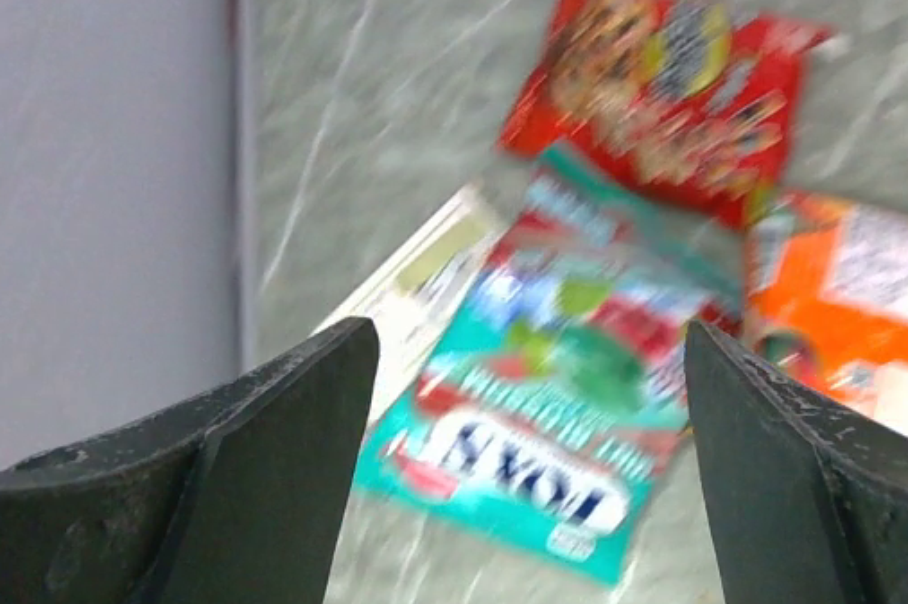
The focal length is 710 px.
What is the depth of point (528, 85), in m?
0.373
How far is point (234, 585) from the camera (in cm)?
8.5
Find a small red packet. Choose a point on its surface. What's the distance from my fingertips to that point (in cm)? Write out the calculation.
Where the fingertips would meet: at (562, 340), depth: about 14.9 cm
Small red packet: at (675, 94), depth: about 34.4 cm
Ahead = object depth - fingertip depth = 34.4 - 14.9 = 19.5 cm
Right of the fingertips: about 5.7 cm
Down from the fingertips: about -9.6 cm
Straight-line distance = sqrt(ahead^2 + right^2 + down^2) = sqrt(19.5^2 + 5.7^2 + (-9.6)^2) = 22.5 cm
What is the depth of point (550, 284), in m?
0.295
